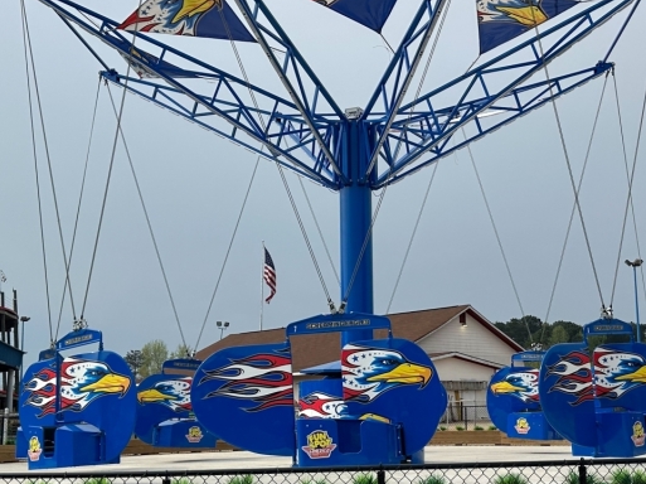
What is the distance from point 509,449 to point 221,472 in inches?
748

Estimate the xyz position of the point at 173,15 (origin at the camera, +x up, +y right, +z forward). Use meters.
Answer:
(4.27, -2.80, 18.41)

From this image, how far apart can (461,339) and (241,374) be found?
91.2 feet

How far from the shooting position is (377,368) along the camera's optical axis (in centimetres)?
1455

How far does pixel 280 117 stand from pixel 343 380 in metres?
9.16

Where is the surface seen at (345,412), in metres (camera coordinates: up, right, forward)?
(-2.62, 0.36, 14.47)

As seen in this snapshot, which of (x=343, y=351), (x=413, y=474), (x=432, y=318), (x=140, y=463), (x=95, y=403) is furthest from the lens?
(x=432, y=318)

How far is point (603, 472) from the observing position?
12.2 meters

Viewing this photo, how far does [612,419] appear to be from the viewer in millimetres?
16562

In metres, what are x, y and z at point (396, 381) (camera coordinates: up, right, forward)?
(-2.16, 1.14, 14.54)

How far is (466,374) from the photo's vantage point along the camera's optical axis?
42389mm

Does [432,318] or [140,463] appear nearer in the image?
[140,463]

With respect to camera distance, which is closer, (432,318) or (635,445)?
(635,445)

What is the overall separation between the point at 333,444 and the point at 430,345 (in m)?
28.0

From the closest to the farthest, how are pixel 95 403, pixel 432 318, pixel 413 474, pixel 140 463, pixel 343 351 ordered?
pixel 413 474 < pixel 343 351 < pixel 95 403 < pixel 140 463 < pixel 432 318

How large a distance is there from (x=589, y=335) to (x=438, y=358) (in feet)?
80.9

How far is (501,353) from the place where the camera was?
45.3 meters

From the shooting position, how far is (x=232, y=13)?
1909 centimetres

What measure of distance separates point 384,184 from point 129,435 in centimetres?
802

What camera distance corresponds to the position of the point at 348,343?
15.0 meters

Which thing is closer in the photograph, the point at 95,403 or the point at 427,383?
the point at 427,383

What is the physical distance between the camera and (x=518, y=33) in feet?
63.2

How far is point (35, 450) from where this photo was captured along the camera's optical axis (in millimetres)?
17815
